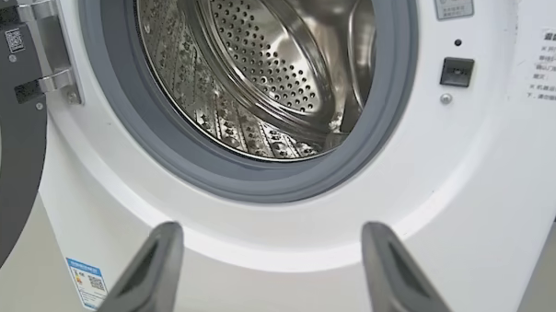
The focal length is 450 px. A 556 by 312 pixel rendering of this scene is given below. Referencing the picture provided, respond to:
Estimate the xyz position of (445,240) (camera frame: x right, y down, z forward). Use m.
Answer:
(0.153, 0.078, 0.418)

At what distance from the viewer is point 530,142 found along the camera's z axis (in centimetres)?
35.3

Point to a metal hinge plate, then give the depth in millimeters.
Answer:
(48,35), 496 millimeters

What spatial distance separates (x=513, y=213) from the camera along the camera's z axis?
0.38 meters

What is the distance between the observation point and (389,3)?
36.4 cm

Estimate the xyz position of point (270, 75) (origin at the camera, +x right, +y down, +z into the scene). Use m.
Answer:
(-0.017, -0.146, 0.848)

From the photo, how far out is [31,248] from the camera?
93.4 centimetres

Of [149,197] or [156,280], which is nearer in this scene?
[156,280]

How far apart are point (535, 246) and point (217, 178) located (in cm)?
32.1

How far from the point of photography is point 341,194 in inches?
18.18

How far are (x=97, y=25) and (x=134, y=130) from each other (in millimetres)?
117

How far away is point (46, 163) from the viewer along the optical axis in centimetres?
58.8

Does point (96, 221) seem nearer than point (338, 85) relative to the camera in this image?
Yes

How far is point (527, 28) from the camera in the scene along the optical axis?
0.32 m

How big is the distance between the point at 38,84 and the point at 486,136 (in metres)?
0.45

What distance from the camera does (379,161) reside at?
430 mm

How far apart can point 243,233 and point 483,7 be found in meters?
0.33

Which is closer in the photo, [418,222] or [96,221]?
[418,222]
